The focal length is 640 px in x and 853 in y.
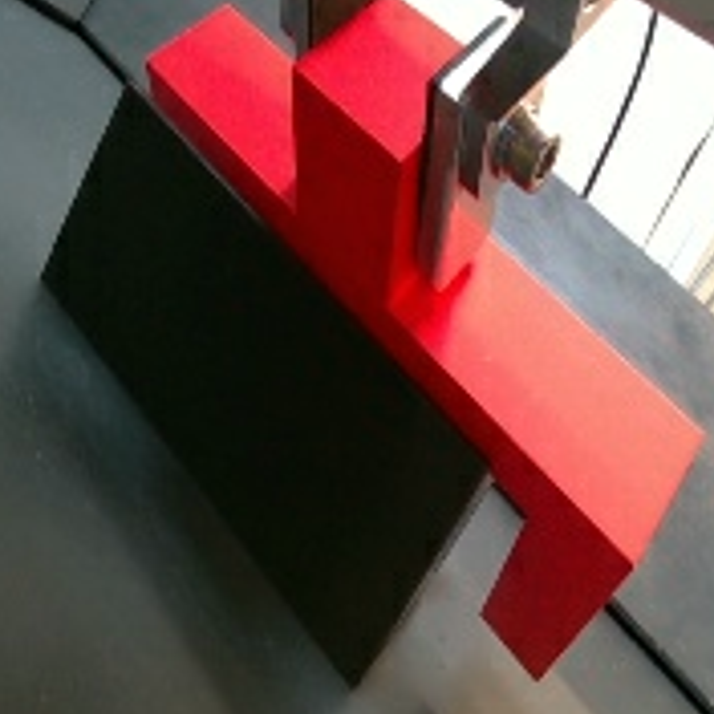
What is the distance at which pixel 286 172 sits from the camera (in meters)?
0.160

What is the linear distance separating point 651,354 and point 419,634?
29.5 cm

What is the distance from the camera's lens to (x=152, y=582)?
12.3 cm

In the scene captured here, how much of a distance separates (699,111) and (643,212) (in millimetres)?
294

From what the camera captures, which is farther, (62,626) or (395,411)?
(395,411)

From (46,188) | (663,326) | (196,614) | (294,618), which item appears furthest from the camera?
(663,326)

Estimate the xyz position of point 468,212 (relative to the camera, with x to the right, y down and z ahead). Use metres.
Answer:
(0.023, -0.022, 0.129)

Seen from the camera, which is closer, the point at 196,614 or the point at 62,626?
the point at 62,626

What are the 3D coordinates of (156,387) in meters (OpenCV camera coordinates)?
(-0.051, 0.006, 0.162)

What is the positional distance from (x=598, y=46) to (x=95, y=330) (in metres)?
2.078

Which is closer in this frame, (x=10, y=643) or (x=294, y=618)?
(x=10, y=643)

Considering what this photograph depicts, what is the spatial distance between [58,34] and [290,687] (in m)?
0.420

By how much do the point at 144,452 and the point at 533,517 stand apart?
0.090m

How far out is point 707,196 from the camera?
2.034 m

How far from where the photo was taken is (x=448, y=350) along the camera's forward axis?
139 mm

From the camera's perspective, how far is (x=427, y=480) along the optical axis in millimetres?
138

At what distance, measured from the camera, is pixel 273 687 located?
0.414 feet

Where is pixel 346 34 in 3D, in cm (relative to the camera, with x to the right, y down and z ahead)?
(-0.2, -5.2, 13.3)

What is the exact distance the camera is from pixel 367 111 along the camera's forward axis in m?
0.123

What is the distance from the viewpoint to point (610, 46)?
1.927 meters

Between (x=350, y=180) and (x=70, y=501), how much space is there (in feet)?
0.239

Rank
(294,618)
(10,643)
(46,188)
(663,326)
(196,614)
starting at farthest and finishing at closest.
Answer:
(663,326)
(46,188)
(294,618)
(196,614)
(10,643)

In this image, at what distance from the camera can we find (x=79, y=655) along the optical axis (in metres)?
0.100
